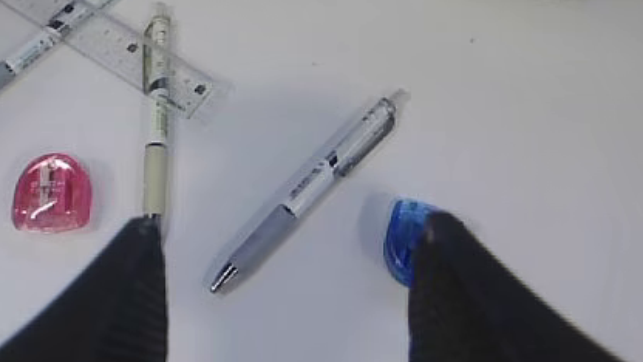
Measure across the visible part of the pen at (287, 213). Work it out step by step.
Physical span ~ 14.6 cm
Opposite edges: (211, 291), (399, 100)
Apparent span = sqrt((399 - 211)**2 + (291 - 100)**2) = 268 px
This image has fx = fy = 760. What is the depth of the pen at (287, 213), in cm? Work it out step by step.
Distance from the camera = focal length * physical span / apparent span = 760 * 14.6 / 268 = 41.4 cm
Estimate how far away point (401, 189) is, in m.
0.41
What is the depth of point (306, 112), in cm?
43.0
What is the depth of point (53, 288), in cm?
39.0
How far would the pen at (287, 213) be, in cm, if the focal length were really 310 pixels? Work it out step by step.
Distance from the camera = focal length * physical span / apparent span = 310 * 14.6 / 268 = 16.9 cm
